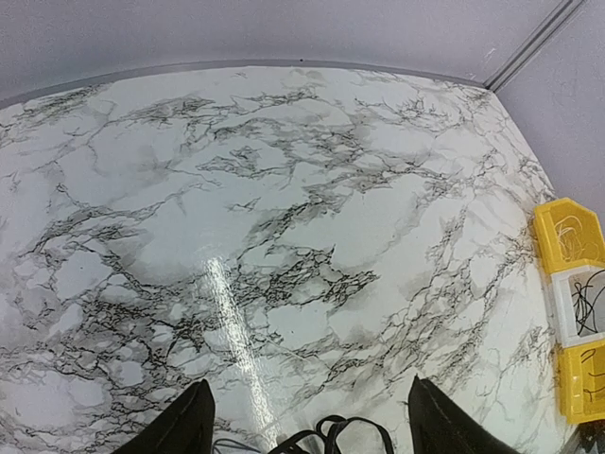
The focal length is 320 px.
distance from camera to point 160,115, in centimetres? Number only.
32.2
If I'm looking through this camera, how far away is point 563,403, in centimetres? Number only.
32.9
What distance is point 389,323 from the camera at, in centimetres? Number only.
31.1
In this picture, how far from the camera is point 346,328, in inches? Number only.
11.6
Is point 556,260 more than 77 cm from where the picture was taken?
no
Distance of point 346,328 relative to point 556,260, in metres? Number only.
0.379
